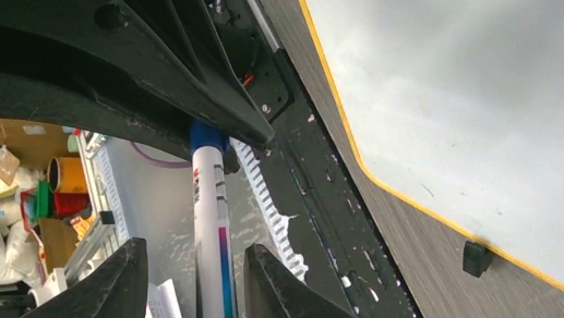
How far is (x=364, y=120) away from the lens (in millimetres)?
388

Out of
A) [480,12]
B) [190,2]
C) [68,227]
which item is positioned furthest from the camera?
[68,227]

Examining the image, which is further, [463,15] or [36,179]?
[36,179]

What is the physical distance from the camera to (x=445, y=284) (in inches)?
16.51

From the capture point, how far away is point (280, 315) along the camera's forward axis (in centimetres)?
8.6

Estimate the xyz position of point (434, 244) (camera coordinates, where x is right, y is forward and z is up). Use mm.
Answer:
(129, 429, -75)

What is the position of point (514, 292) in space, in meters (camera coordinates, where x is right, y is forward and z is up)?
(0.173, 0.382, -0.102)

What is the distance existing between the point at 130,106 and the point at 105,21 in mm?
34

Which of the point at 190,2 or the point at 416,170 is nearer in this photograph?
the point at 190,2

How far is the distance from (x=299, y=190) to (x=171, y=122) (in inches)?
15.20

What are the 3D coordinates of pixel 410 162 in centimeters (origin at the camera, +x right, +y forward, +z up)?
(9.5, 37.9, -0.4)

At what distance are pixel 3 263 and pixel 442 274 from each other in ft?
10.304

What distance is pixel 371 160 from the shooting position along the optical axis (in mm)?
430

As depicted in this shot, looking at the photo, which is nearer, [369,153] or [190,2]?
[190,2]

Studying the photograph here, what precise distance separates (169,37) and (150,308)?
65.0cm

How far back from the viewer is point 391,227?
0.460m

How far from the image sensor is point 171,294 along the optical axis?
716mm

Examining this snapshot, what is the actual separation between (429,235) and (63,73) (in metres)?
0.367

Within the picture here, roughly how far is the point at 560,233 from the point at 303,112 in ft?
0.975

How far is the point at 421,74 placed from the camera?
0.964 ft

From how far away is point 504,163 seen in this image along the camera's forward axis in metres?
0.293

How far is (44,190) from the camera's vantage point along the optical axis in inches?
112.36

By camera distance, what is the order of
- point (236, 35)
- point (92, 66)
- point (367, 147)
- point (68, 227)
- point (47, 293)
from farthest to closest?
point (68, 227) > point (47, 293) > point (236, 35) > point (367, 147) > point (92, 66)
